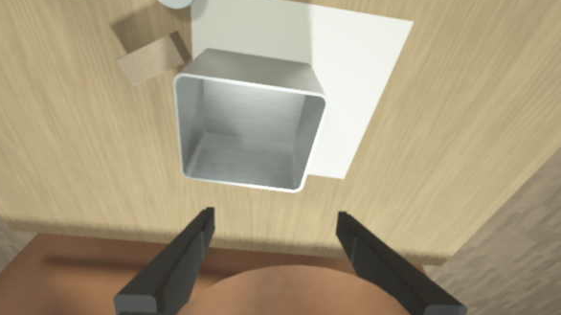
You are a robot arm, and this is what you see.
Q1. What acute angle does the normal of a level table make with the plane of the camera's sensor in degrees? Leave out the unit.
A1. 56

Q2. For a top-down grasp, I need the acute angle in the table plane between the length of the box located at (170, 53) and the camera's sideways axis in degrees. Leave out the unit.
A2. 18

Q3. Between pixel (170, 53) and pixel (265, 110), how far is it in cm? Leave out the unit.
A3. 17

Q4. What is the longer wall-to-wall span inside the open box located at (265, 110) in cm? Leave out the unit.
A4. 17

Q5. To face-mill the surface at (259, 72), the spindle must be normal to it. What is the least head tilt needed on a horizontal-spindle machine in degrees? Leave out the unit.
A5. 0

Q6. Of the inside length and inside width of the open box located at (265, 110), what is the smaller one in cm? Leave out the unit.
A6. 14

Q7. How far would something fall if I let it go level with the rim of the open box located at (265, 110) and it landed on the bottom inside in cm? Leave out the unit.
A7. 13

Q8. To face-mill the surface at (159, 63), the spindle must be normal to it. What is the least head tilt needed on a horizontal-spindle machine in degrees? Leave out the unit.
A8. 90

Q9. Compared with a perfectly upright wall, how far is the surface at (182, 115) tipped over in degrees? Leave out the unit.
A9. 1

